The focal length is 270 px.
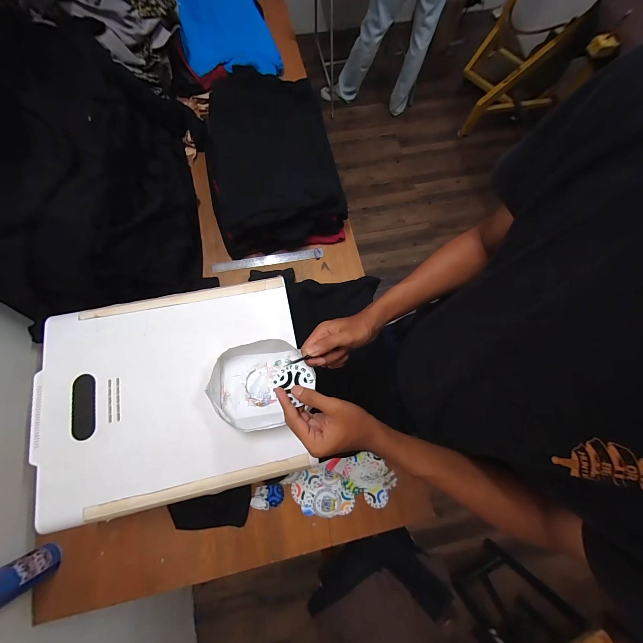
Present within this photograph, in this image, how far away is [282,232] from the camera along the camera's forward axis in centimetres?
74.8

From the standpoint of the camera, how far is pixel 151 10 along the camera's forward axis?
81.4 centimetres

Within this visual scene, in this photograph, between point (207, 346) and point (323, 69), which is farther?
point (323, 69)

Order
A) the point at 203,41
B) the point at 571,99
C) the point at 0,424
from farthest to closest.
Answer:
the point at 203,41 > the point at 0,424 > the point at 571,99

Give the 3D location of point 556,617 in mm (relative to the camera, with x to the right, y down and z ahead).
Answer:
(1013, 1276, 1170)

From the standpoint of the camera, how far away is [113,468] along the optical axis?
502 mm

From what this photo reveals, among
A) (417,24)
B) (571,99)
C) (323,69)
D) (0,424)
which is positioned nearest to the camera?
(571,99)

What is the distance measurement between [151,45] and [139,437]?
3.652 ft

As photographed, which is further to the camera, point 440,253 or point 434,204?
point 434,204

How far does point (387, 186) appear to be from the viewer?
1.840 meters

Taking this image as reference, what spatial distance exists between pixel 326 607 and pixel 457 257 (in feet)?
3.128

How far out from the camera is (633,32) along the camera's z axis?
1053 mm

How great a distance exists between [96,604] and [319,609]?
540mm

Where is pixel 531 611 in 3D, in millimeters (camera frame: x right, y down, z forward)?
(921, 1275, 1191)

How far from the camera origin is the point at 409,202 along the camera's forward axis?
71.93 inches

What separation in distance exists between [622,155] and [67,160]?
818 millimetres

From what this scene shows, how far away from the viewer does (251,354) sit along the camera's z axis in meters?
0.557

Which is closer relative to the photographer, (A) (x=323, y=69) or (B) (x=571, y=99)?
(B) (x=571, y=99)

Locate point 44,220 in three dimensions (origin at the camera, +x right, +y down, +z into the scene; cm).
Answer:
(-51.0, -18.6, 49.9)

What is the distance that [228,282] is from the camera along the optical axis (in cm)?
78.4

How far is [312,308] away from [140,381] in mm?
416

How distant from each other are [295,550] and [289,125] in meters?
1.075

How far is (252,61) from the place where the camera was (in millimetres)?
920
